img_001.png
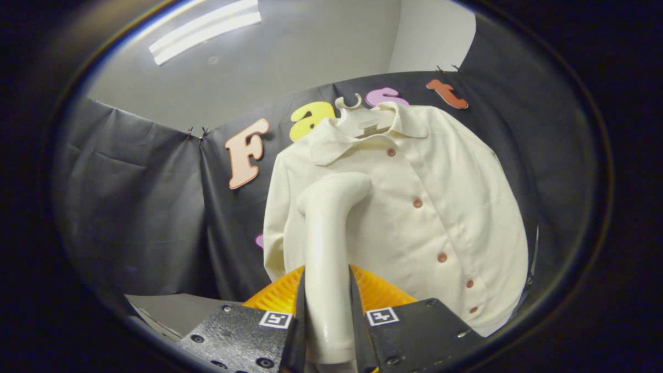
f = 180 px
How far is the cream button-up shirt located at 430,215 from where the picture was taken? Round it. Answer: 0.23m
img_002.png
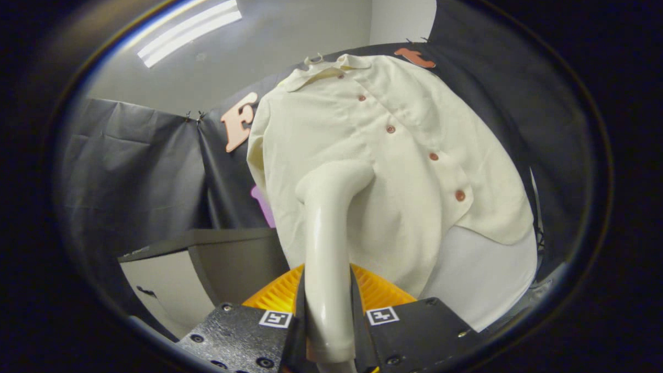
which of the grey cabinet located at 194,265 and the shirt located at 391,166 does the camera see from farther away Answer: The shirt
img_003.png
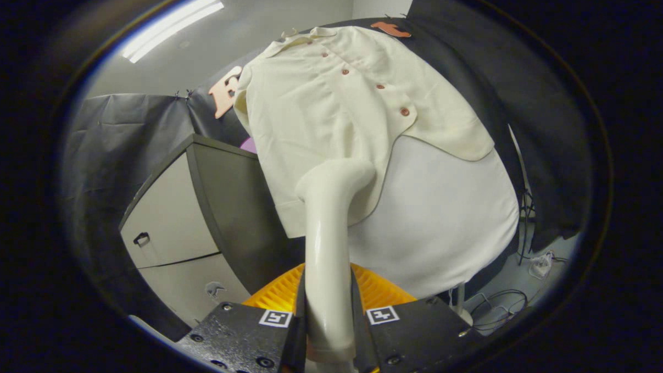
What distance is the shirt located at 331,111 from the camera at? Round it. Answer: 0.28m
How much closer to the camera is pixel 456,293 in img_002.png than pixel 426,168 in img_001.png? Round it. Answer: 0.12m
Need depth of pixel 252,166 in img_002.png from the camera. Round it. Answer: 0.31m
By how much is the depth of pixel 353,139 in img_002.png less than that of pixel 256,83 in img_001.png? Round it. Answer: 1.22m
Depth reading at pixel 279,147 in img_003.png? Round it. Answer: 0.28m
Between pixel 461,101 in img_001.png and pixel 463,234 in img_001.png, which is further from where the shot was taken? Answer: Pixel 461,101 in img_001.png
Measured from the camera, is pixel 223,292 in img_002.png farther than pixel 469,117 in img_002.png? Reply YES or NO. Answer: NO
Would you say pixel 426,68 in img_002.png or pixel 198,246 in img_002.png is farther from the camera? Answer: Pixel 426,68 in img_002.png
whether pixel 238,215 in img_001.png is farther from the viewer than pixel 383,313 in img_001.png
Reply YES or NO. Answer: YES
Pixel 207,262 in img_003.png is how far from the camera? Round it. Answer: 0.16m
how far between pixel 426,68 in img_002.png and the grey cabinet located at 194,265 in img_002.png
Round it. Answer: 1.16m
